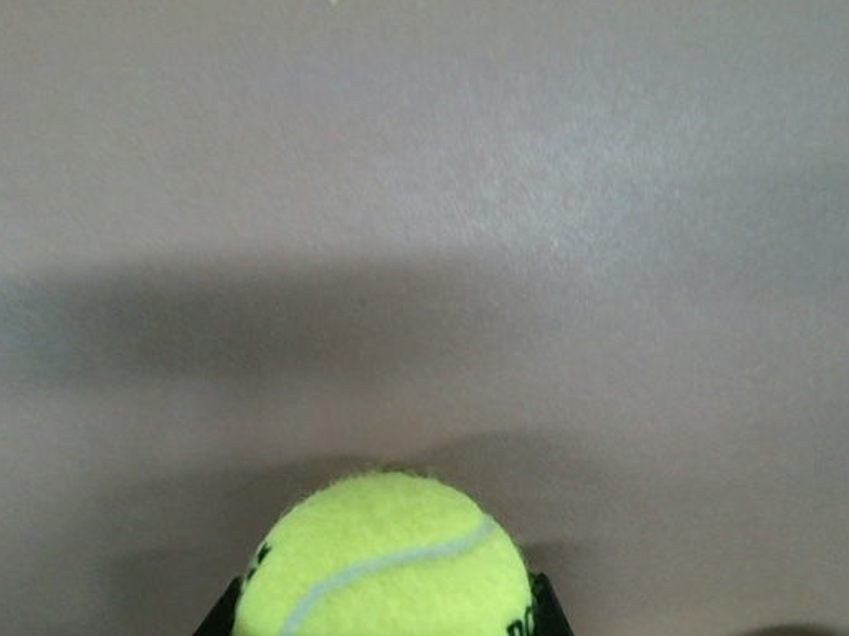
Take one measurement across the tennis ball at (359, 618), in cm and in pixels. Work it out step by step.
Actual span ≈ 6.0 cm
Opposite edges: (235, 618), (532, 618)
Span in the image = 532 − 235 = 297 px
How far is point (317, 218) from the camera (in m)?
0.153
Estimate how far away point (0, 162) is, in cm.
14.9
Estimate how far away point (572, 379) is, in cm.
16.1
